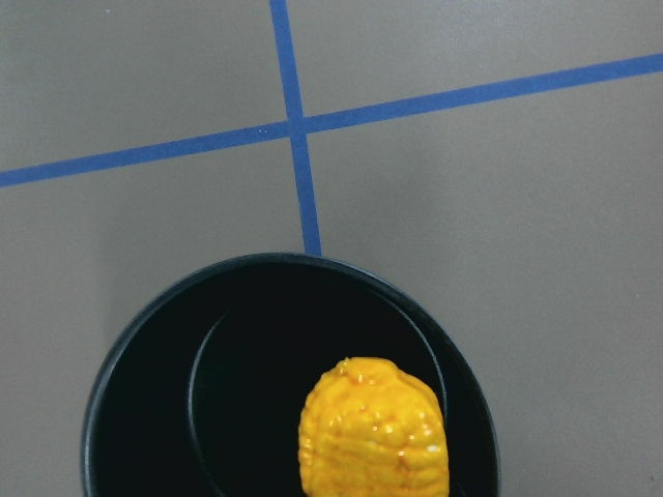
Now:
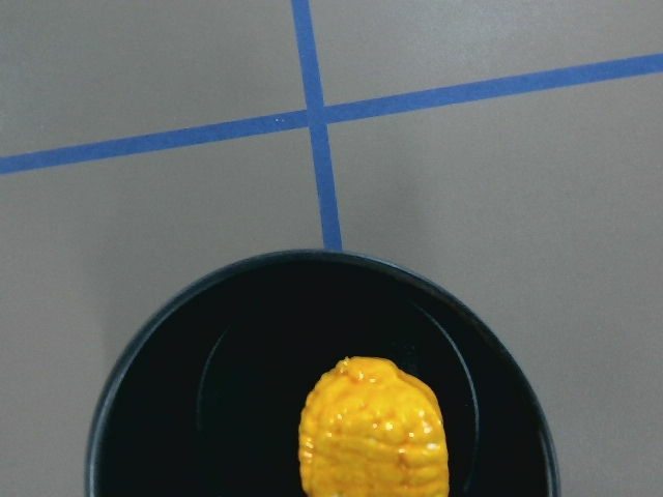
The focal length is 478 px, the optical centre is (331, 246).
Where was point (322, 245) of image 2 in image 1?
[303, 248]
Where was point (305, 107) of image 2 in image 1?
[285, 118]
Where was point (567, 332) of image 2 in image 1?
[533, 328]
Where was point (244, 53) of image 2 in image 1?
[230, 69]
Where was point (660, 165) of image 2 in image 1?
[623, 167]
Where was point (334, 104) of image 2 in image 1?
[312, 115]
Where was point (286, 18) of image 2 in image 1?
[268, 35]
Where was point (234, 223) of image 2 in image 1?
[222, 227]
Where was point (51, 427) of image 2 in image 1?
[58, 417]
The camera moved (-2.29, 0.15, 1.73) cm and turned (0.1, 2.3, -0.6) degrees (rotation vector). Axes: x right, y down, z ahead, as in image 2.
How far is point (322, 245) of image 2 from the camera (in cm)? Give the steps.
Match in image 1: (303, 248)
Lens distortion: small
With the camera's turn undone = (303, 248) rotated by (-0.1, -2.3, 0.6) degrees = (284, 248)
Shift in x = 284 - 322 = -38 px
Pixels from centre = 284 - 331 = -47 px
Depth = (focal length × move right - pixels from centre × move ahead) / shift = (478 × (-2.29) - (-47) × 1.73) / (-38) = (-1094.62 - (-81.31)) / (-38) = -1013.31 / (-38) = 26.7 cm
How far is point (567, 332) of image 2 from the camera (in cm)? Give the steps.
Match in image 1: (533, 328)
Lens distortion: small
With the camera's turn undone = (533, 328) rotated by (-0.1, -2.3, 0.6) degrees = (510, 330)
Shift in x = 510 - 567 = -57 px
Pixels from centre = 510 - 331 = 179 px
Depth = (focal length × move right - pixels from centre × move ahead) / shift = (478 × (-2.29) - 179 × 1.73) / (-57) = (-1094.62 - 309.67) / (-57) = -1404.29 / (-57) = 24.6 cm
